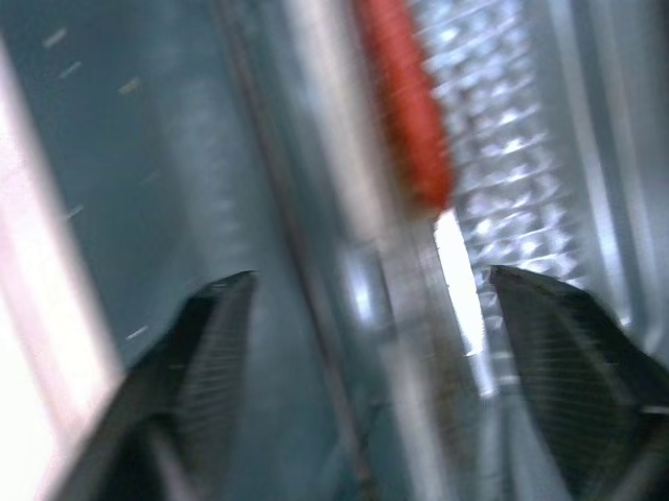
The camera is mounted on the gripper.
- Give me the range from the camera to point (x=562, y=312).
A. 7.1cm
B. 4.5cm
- A. 7.1cm
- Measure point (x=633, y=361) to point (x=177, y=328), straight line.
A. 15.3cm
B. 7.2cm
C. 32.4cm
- B. 7.2cm
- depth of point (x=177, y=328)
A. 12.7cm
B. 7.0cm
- B. 7.0cm
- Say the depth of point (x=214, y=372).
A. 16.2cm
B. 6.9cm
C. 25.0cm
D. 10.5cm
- B. 6.9cm
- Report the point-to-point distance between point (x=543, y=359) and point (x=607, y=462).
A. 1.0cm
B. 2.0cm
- B. 2.0cm
